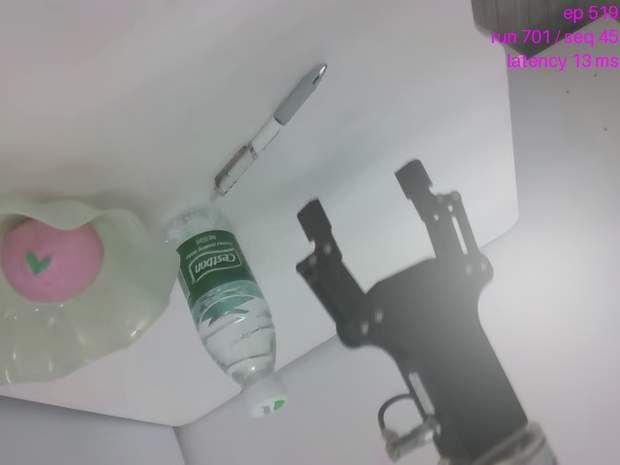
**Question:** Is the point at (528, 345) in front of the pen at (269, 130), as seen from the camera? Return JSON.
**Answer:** {"value": false}

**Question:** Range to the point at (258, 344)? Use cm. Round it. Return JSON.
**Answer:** {"value_cm": 45}

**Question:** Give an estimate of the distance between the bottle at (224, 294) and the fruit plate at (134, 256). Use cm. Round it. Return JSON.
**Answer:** {"value_cm": 8}

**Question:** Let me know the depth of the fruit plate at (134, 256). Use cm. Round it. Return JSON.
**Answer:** {"value_cm": 47}

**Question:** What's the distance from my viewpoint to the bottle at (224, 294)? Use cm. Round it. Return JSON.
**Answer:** {"value_cm": 46}

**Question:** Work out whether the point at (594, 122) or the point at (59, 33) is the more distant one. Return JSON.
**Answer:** {"value": "point at (594, 122)"}

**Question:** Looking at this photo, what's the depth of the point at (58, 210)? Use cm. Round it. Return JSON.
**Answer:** {"value_cm": 39}

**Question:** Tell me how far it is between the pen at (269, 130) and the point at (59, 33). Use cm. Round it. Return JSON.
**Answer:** {"value_cm": 17}

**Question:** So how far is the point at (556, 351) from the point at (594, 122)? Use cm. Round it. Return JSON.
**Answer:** {"value_cm": 111}

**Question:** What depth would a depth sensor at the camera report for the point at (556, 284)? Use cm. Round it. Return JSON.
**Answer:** {"value_cm": 79}

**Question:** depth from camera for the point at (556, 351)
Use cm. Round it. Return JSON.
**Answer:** {"value_cm": 76}

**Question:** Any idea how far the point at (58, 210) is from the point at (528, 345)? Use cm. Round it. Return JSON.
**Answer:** {"value_cm": 62}

